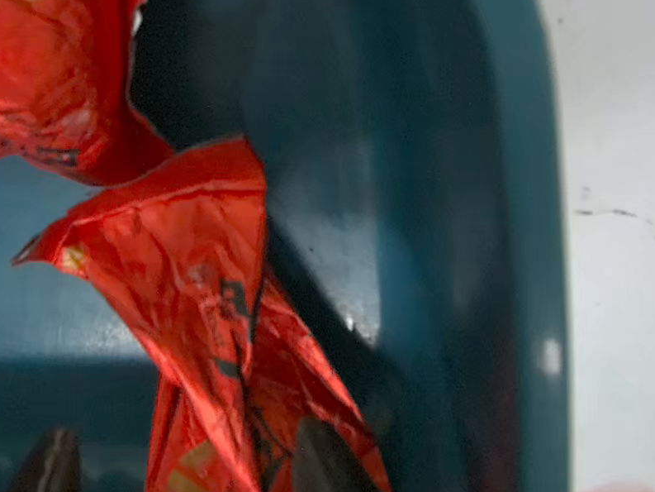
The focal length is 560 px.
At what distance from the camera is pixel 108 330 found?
0.159m

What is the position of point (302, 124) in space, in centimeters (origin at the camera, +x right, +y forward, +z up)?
(-0.7, 14.2, 2.9)

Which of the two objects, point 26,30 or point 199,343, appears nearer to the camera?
point 26,30

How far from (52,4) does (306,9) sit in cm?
6.2

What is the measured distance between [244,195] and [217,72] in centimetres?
3.8

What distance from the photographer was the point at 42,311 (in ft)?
0.514

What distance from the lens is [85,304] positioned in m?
0.157

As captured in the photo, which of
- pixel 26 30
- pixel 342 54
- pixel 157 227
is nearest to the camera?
pixel 26 30

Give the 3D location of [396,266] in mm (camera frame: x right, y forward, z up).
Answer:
(16, 151, -4)

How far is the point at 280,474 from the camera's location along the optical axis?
133mm

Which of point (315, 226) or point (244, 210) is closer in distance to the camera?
point (244, 210)

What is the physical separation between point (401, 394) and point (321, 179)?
56 mm

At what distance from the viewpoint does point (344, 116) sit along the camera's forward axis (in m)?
0.141

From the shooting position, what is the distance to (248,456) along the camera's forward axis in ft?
0.412

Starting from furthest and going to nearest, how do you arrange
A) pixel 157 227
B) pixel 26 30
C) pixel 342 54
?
pixel 342 54 > pixel 157 227 > pixel 26 30

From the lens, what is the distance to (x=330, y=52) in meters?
0.135

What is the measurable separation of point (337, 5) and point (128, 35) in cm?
5.1

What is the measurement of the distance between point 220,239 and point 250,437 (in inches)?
1.59

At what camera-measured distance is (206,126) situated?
0.140 metres

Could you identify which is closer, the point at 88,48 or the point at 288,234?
the point at 88,48

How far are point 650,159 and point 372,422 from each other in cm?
9.0

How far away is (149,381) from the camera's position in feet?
0.541

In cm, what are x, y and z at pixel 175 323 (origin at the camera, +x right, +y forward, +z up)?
(-3.2, 11.7, -1.5)
